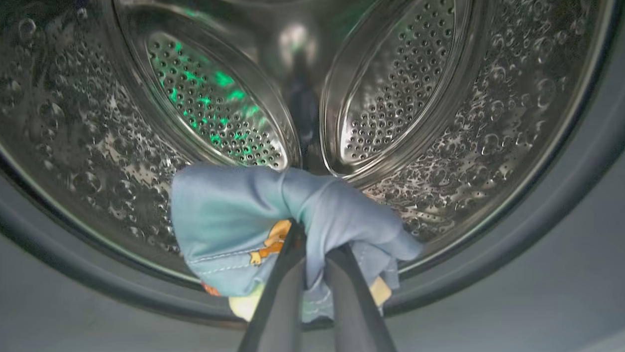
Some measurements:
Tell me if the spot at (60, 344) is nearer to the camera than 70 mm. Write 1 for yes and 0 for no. 0
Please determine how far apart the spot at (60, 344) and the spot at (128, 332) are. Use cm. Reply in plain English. The 3D distance between the spot at (60, 344) and the spot at (128, 332) comes to 3.3 cm.
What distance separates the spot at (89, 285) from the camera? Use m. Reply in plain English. The spot at (89, 285) is at a depth of 0.146 m.
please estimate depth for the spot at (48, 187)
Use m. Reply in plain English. The spot at (48, 187) has a depth from the camera of 0.146 m.
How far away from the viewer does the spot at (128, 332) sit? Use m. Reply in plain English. The spot at (128, 332) sits 0.142 m from the camera.
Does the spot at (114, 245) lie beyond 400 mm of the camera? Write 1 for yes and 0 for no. 0
